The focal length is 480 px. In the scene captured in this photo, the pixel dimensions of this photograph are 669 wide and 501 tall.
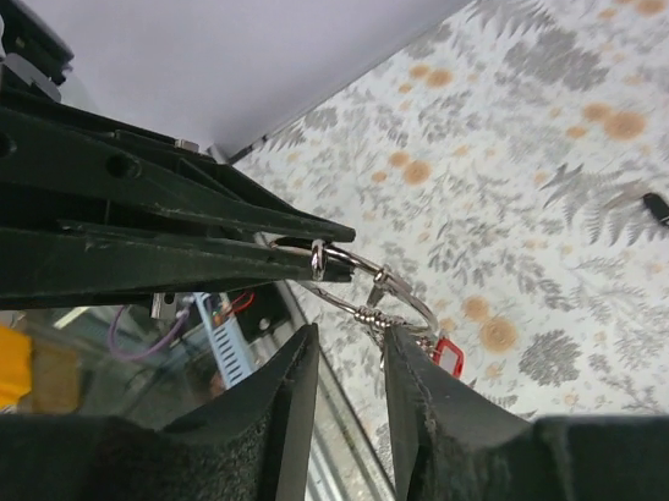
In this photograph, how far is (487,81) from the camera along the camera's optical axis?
0.708m

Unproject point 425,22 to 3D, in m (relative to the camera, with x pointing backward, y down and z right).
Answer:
(-0.839, -0.395, 0.158)

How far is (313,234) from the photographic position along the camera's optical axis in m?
0.168

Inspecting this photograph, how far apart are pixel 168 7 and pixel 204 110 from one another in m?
0.169

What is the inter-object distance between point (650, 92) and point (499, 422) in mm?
681

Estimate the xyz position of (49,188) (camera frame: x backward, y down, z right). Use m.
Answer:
(-0.145, -0.018, -0.084)

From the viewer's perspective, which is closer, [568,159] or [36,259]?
[36,259]

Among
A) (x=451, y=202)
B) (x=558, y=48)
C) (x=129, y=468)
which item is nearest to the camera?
(x=129, y=468)

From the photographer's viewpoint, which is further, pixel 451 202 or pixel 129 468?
pixel 451 202

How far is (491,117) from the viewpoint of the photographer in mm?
670

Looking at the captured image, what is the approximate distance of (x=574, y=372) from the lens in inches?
18.39

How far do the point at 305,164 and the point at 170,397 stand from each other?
39.6 centimetres

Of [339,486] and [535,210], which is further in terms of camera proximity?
[535,210]

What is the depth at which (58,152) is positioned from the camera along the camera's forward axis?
14.5 centimetres

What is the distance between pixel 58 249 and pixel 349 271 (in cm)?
9.4

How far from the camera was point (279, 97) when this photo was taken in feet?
2.839

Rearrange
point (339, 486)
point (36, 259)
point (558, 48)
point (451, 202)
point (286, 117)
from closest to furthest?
1. point (36, 259)
2. point (339, 486)
3. point (451, 202)
4. point (558, 48)
5. point (286, 117)

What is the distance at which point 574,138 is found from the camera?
23.68 inches

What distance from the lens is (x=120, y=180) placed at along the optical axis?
15.5cm

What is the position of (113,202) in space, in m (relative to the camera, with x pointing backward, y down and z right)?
(-0.156, -0.015, -0.071)

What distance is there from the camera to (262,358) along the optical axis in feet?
2.022

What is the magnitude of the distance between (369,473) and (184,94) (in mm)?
639

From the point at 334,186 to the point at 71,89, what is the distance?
16.16 inches
